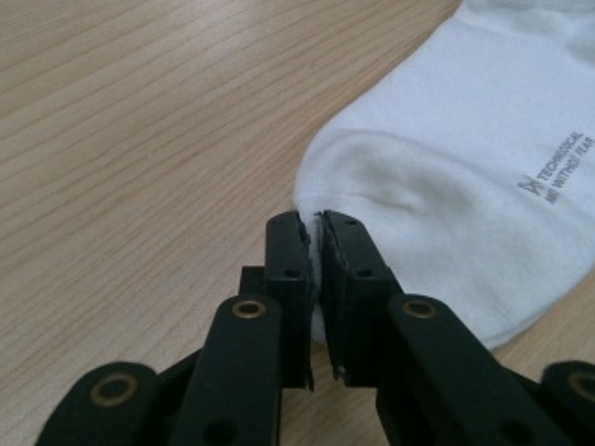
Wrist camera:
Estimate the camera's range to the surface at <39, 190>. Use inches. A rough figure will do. 5 inches
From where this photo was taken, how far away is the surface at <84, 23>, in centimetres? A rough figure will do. 15 centimetres
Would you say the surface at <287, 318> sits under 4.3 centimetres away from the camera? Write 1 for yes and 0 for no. 0
